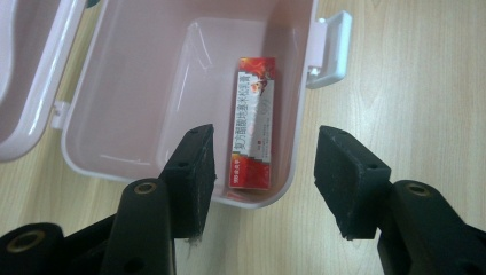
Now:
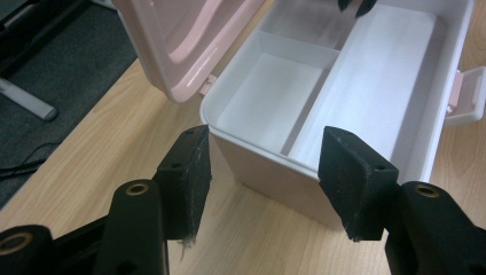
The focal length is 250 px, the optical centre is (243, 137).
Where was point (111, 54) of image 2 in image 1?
hidden
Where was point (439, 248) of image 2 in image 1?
on the gripper
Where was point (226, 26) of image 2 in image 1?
[53, 33]
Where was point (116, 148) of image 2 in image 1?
[28, 180]
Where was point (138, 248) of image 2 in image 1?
on the gripper
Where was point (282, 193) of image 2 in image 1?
hidden
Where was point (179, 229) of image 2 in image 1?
on the gripper
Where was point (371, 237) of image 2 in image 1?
on the gripper
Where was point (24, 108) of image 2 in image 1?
out of view
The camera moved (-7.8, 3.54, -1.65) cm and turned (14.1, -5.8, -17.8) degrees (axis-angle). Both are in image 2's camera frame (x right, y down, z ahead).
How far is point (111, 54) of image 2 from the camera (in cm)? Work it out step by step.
Match in image 1: hidden, so can't triangulate
Estimated depth ≈ 133.4 cm
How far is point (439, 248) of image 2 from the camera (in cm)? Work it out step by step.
Match in image 1: it moves with the camera, so can't triangulate
Estimated depth ≈ 5.1 cm
